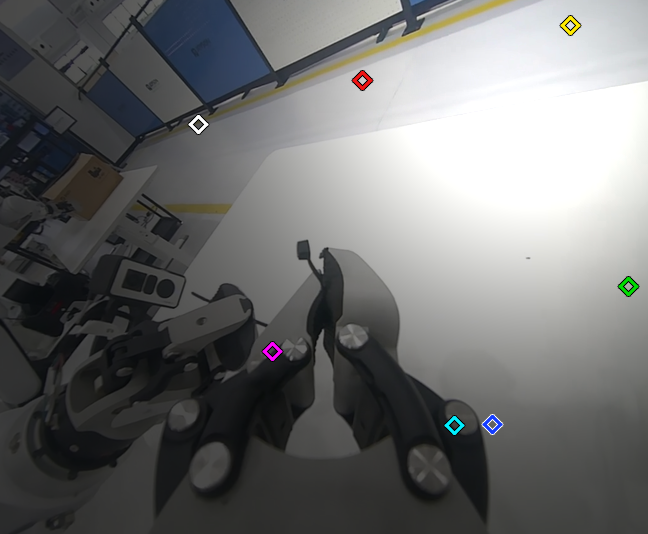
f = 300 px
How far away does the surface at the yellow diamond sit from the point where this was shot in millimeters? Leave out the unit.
1278
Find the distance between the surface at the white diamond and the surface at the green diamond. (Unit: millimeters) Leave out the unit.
4277
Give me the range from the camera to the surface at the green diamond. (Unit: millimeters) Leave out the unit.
208
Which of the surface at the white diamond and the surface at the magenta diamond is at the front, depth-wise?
surface at the magenta diamond
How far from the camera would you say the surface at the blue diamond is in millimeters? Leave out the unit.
207
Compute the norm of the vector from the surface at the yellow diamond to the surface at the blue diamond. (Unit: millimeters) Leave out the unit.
1894
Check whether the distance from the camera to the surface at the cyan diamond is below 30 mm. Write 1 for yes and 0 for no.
0
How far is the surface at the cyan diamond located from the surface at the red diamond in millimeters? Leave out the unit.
2406
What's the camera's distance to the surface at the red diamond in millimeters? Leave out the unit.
2041
